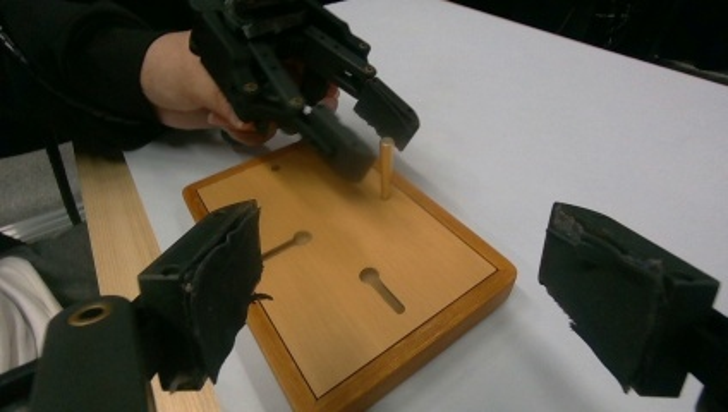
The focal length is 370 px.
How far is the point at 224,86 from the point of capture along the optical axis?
0.628 feet

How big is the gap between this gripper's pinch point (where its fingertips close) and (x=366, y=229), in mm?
94

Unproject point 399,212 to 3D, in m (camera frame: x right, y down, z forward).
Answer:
(0.021, 0.003, 0.216)

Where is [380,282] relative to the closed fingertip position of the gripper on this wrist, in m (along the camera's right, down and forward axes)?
(0.000, 0.028, 0.068)

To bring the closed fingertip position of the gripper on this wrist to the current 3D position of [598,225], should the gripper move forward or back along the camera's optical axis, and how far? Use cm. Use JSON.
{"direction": "back", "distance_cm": 3.0}

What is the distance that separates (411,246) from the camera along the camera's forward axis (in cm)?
19.6

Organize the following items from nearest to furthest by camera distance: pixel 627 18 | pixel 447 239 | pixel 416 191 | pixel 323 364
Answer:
pixel 323 364
pixel 447 239
pixel 416 191
pixel 627 18

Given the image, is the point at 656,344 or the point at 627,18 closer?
the point at 656,344

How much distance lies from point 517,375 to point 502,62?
353 millimetres

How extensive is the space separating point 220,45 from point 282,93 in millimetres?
42

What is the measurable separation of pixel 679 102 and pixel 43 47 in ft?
1.71

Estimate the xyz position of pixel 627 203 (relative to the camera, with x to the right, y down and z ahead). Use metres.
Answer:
(0.176, -0.002, 0.245)

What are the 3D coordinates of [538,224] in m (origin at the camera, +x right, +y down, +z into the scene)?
(0.111, 0.011, 0.234)

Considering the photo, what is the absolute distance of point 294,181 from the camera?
23.8 cm

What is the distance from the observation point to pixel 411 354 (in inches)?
6.04

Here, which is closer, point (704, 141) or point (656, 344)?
point (656, 344)

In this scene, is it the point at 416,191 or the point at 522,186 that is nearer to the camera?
the point at 416,191

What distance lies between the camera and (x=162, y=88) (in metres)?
0.26

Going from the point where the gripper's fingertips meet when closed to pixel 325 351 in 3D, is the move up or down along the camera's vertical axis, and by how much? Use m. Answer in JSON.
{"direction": "down", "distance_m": 0.052}

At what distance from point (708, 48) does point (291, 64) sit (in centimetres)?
222.3

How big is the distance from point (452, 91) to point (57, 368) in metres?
0.37

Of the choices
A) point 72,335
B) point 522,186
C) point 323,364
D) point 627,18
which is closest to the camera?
point 72,335

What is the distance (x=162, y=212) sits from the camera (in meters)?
0.25

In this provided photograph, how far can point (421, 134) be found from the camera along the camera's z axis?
0.31 meters

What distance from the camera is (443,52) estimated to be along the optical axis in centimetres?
43.9

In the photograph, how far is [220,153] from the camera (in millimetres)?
299
